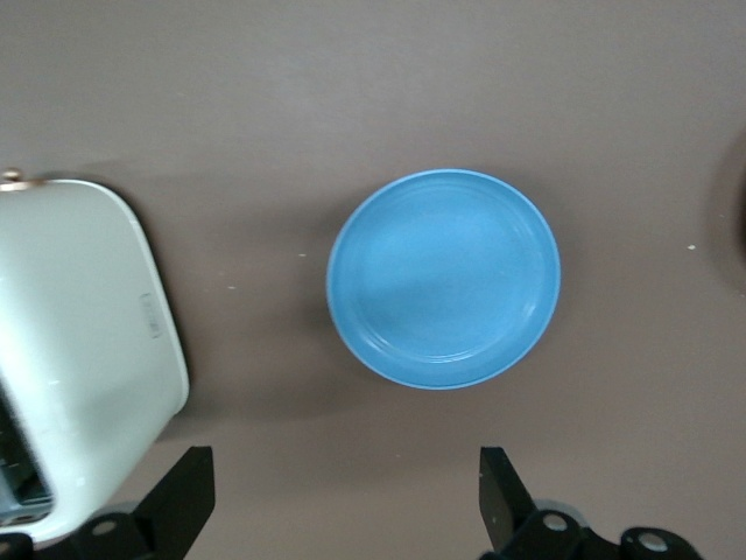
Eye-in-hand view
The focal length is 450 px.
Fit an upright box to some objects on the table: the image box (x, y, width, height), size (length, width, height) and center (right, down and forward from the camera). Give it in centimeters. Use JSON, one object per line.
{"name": "blue plate", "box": [326, 169, 235, 221], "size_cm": [19.3, 19.2, 2.1], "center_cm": [6.1, 0.3, 39.9]}

